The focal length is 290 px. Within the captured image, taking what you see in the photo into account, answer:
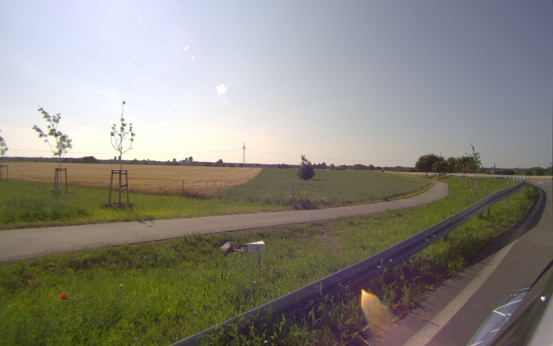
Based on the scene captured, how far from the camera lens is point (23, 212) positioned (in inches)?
383

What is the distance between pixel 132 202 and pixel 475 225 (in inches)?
592

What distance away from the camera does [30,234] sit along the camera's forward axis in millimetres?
7560

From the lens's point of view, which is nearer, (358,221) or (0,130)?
(358,221)

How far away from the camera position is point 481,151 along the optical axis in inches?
1459

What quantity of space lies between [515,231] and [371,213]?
8149 mm

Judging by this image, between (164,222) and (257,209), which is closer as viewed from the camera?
(164,222)

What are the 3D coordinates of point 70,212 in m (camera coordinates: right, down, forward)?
(-7.21, 1.48, 10.19)

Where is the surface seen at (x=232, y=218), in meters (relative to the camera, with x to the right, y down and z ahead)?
(-1.58, 1.86, 11.24)

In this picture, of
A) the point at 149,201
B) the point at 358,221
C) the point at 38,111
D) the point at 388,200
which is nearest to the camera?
the point at 358,221

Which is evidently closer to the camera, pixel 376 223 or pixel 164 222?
pixel 164 222

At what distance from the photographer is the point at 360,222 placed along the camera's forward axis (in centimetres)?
1219

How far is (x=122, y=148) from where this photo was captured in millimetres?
14557

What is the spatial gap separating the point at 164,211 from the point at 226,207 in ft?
9.99

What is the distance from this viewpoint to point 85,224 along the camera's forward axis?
905 centimetres

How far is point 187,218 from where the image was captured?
11.1 metres

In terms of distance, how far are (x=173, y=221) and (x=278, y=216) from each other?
4.45 metres

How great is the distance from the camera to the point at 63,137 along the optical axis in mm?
19760

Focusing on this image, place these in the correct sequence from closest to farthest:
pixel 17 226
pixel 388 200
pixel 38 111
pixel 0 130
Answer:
pixel 17 226 < pixel 38 111 < pixel 388 200 < pixel 0 130

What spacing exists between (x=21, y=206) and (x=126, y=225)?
576 cm

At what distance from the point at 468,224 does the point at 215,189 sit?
1725cm

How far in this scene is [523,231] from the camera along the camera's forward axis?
6821 mm

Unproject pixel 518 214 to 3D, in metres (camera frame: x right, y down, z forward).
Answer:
(7.54, 1.33, 8.76)
